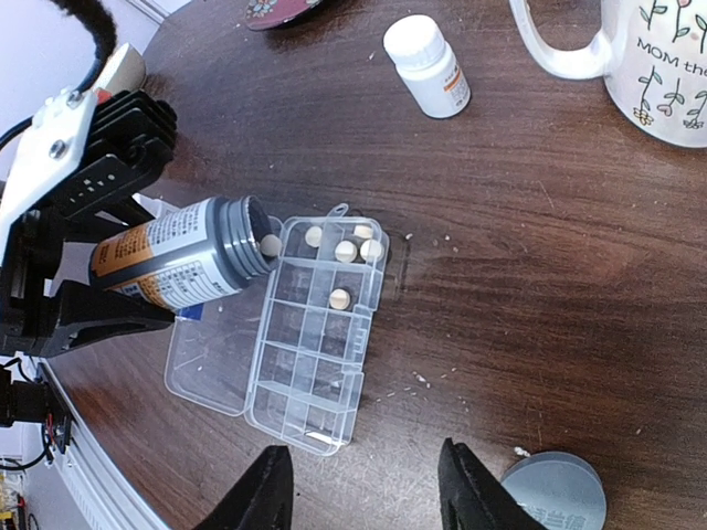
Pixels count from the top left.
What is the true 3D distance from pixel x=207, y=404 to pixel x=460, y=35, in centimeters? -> It's about 31.7 cm.
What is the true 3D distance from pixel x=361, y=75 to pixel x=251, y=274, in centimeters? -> It's about 16.9 cm.
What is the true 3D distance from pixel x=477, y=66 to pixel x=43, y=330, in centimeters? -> It's about 27.7 cm.
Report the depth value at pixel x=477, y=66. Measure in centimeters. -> Looks like 20.7 cm.
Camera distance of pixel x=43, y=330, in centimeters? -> Close to 12.3 cm.
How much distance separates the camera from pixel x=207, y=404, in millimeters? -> About 244 mm.
